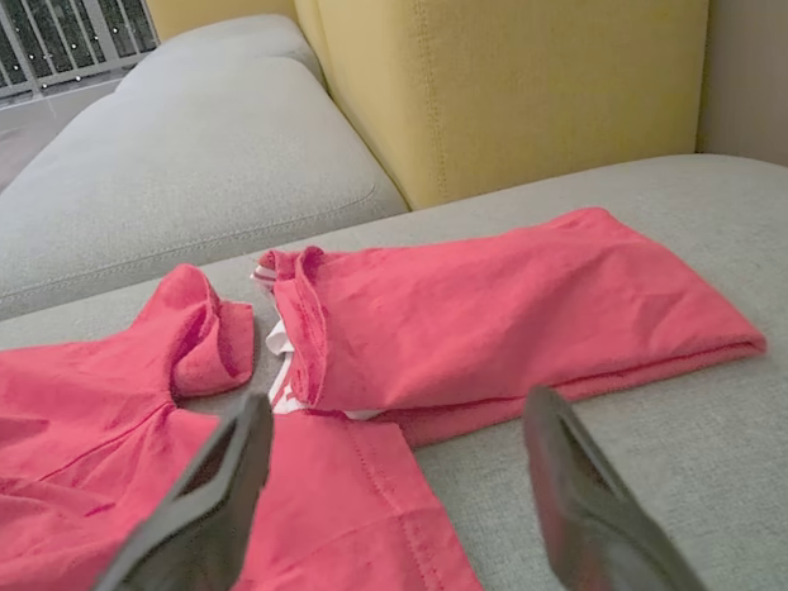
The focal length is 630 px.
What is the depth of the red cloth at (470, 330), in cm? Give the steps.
Actual size ≈ 19.7 cm
Edges: (295, 354), (723, 297)
Size in pixels = √((723 − 295)² + (354 − 297)²) = 432 px
Distance = focal length × actual size / size in pixels = 630 × 19.7 / 432 = 28.7 cm
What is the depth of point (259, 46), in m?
1.727
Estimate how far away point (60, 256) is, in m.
0.653
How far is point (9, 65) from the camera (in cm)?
361.7
